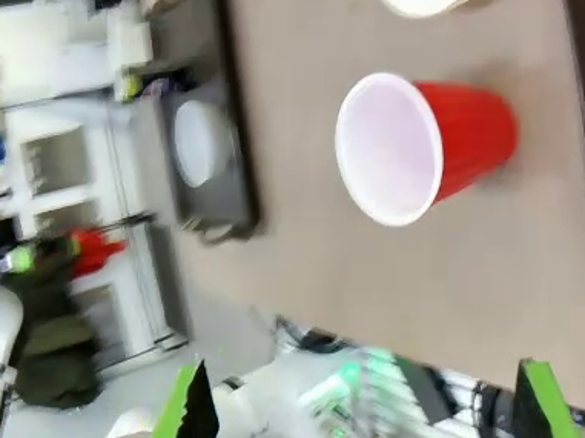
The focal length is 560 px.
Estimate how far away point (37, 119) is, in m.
3.61
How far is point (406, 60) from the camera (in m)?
0.47
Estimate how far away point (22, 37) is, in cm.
347.2
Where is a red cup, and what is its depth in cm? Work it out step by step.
Position in the image: (415, 143)
Edges: (342, 180), (481, 89)
Size in pixels = √((481 - 342)² + (180 - 89)²) = 166 px
True size ≈ 11.8 cm
Distance from the camera = focal length × true size / size in pixels = 560 × 11.8 / 166 = 39.8 cm
